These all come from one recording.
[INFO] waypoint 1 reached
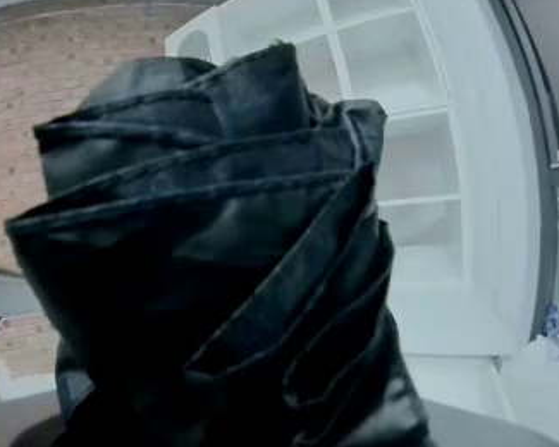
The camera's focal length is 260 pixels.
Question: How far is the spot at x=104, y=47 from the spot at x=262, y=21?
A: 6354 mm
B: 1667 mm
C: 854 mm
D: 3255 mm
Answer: C

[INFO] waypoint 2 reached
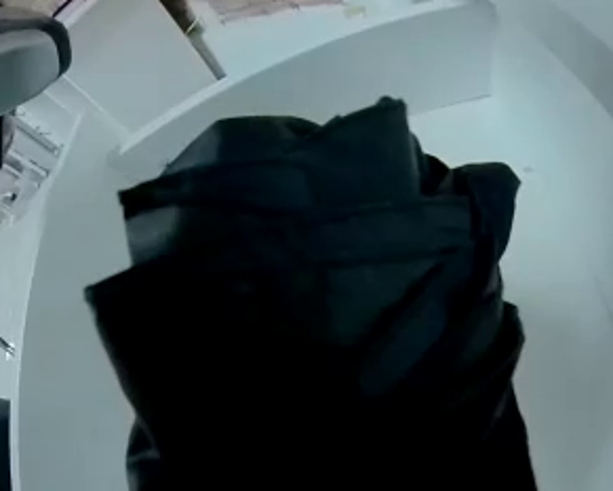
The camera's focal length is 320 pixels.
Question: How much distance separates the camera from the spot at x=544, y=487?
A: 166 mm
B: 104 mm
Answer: B

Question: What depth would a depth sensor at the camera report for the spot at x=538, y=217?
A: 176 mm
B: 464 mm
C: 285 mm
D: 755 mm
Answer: A

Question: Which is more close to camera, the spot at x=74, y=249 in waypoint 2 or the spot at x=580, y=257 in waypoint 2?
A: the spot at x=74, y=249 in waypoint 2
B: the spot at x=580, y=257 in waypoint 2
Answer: B

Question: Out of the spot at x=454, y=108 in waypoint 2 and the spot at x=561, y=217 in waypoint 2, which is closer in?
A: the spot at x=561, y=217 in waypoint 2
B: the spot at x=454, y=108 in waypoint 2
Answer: A

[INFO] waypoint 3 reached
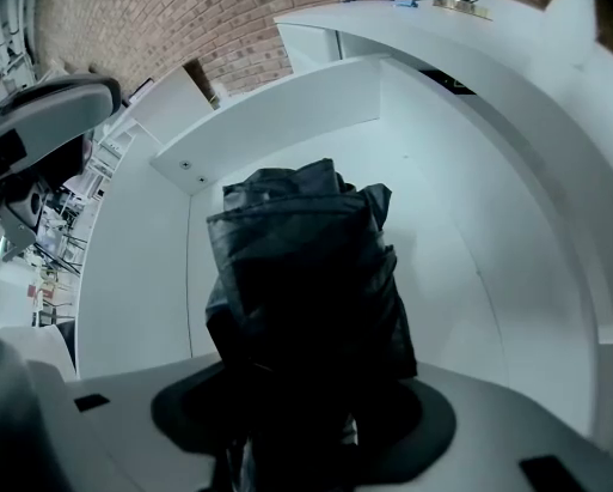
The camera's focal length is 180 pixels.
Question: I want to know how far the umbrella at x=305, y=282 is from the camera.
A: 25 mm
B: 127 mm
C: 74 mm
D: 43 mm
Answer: C

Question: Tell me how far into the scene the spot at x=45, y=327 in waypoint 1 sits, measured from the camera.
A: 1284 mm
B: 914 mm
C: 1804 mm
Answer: B

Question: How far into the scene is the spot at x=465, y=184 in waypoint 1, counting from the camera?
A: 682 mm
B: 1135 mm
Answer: A

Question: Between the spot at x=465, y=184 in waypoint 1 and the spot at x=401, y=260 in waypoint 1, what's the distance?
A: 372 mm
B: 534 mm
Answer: A

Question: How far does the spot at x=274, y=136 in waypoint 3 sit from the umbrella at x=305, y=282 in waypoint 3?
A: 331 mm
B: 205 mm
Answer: B

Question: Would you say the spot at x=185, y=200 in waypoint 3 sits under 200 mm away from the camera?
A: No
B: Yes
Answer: A

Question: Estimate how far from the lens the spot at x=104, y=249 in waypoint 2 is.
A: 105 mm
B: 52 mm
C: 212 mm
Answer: C

